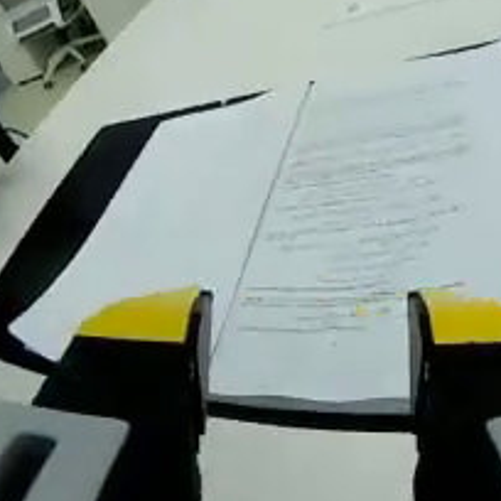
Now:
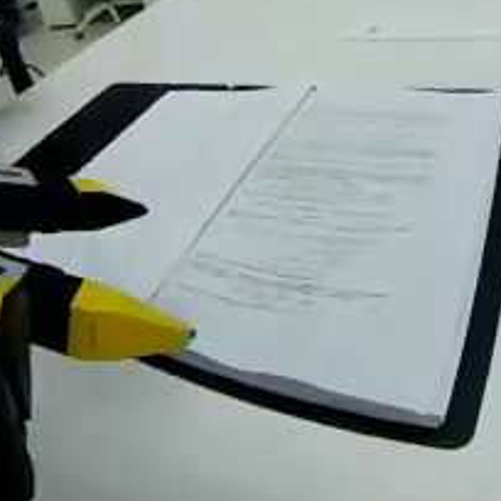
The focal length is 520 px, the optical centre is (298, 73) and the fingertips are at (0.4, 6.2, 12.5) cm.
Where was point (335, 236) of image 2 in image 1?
[387, 234]
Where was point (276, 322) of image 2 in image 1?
[354, 341]
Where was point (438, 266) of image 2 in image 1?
out of view
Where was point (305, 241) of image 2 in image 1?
[358, 247]
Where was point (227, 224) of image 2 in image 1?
[269, 249]
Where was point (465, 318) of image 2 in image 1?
out of view
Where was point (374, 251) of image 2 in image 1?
[434, 239]
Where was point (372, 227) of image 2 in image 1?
[422, 214]
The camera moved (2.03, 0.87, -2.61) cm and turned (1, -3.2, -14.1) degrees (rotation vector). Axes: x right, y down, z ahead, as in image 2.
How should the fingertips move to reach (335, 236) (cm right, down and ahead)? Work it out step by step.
Same point in image 1: (387, 234)
Lens distortion: small
Corrected for the turn = (387, 234) rotated by (-1, 3.2, 14.1) degrees = (374, 266)
Disparity in x = 374 − 335 = 39 px
Pixels from centre = 374 − 298 = 76 px
Depth = (focal length × move right − pixels from centre × move ahead) / disparity = (520 × 2.03 − 76 × (-2.61)) / 39 = (1055.6 − (-198.36)) / 39 = 1253.96 / 39 = 32.2 cm
Right of the camera ≈ 2.4 cm
Down from the camera ≈ 10.5 cm
Offset = (right, down, depth) − fingertips = (2.4, 10.5, 32.2) − (0.4, 6.2, 12.5) = (2.0, 4.3, 19.7) cm
Would the fingertips close on that exact spot? no
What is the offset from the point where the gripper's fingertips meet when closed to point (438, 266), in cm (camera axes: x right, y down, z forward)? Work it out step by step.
Same point in image 1: out of view, so can't triangulate
Depth ≈ 27.3 cm
Right of the camera ≈ 8.0 cm
Down from the camera ≈ 10.9 cm
Offset = (right, down, depth) − fingertips = (8.0, 10.9, 27.3) − (0.4, 6.2, 12.5) = (7.6, 4.7, 14.8) cm
Would the fingertips close on that exact spot? no
